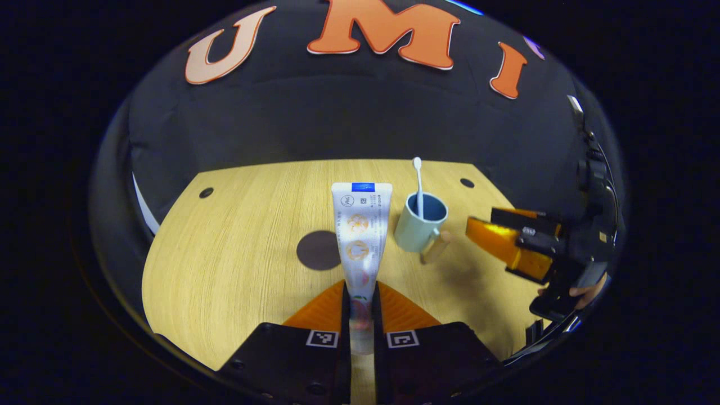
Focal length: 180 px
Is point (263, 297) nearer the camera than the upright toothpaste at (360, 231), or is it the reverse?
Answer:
The upright toothpaste at (360, 231) is nearer.
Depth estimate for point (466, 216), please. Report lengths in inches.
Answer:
The camera is 18.3in from point (466, 216).
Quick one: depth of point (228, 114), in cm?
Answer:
It's about 36.3cm away.
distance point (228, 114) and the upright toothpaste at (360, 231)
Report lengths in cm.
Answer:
I get 57.4cm.
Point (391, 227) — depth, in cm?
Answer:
Somewhere near 42.0cm.
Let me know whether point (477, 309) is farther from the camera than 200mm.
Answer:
Yes.
